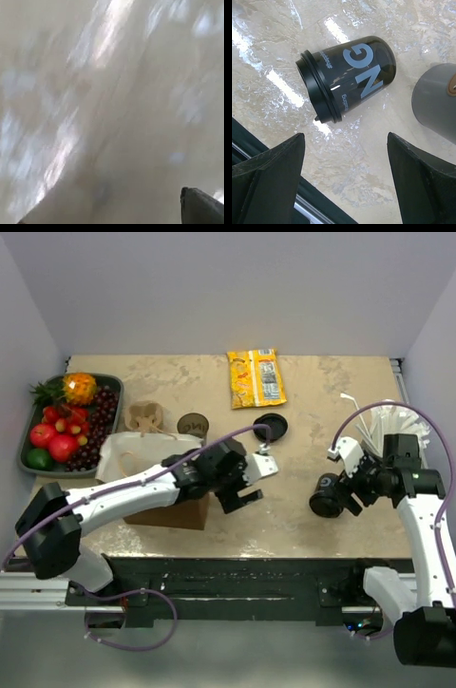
As far as I can tell, the point at (x=156, y=67) is 246 millimeters from the camera.
Looking through the camera, the point at (x=78, y=135) is about 257 millimeters away.
Seen from the camera, the point at (x=193, y=212) lies at a depth of 130 millimeters.
The estimated distance from the point at (x=193, y=212) to the point at (x=206, y=41) is 133 millimeters.
The picture puts the point at (x=27, y=172) at a depth of 264 millimeters.
The direct distance between the point at (x=78, y=135) and the point at (x=39, y=102) works out to 31 millimeters.
The distance between the lens and the point at (x=39, y=102) is 258 millimeters.
In the real scene, the point at (x=27, y=172) and the point at (x=122, y=105) are separated by 73 millimeters, point to point.
